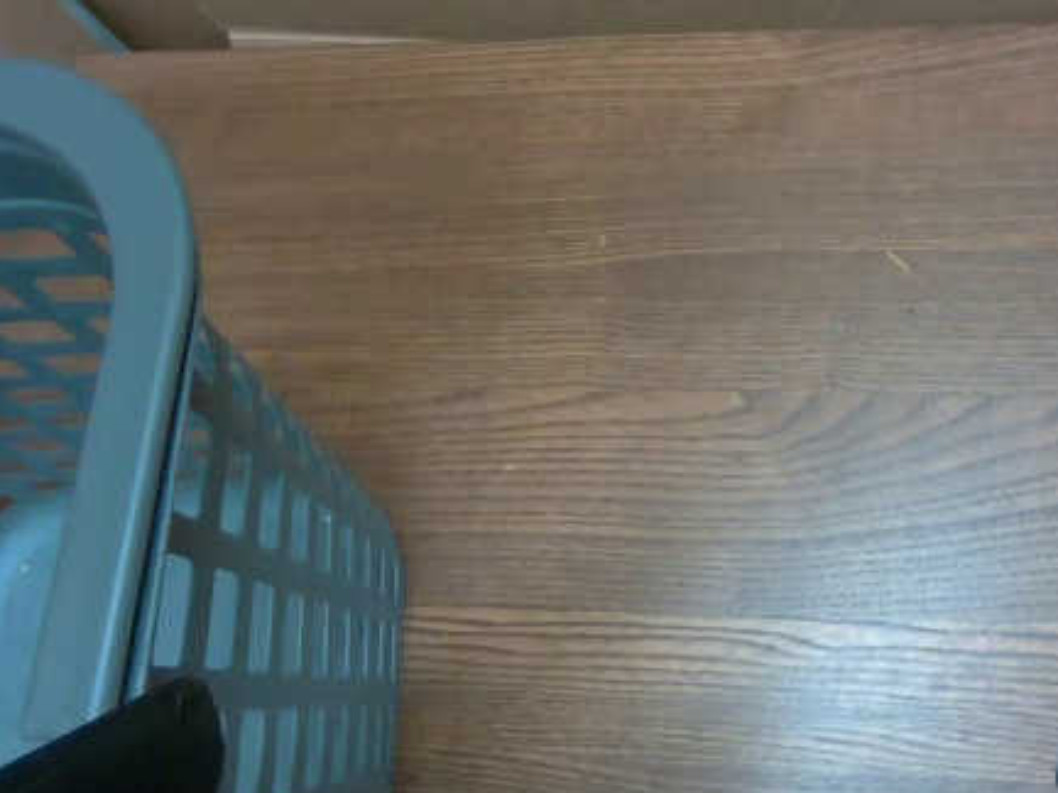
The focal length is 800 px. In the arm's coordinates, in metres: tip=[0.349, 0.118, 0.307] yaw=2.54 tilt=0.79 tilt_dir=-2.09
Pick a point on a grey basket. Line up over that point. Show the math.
Grey basket: pixel (116, 537)
Spot straight below the gripper: (677, 720)
Gap right in the picture ≈ -0.099 m
Gap up in the picture ≈ 0.031 m
Picture right, in the arm's axes = (cos(yaw), sin(yaw)) = (cos(2.54), sin(2.54)) = (-0.824, 0.566)
Picture up, in the arm's axes = (-sin(yaw), cos(yaw)) = (-0.566, -0.824)
Move = gap right · picture right + gap up · picture up = -0.099 · (-0.824, 0.566) + 0.031 · (-0.566, -0.824) = (0.064, -0.082) m
Goal = tip + move = (0.349, 0.118) + (0.064, -0.082) = (0.413, 0.036) m
Distance to move = √(0.064² + (-0.082)²) = 0.104 m
Lined up to begin with (within 0.02 m)? 0.104 ≥ 0.02, so no
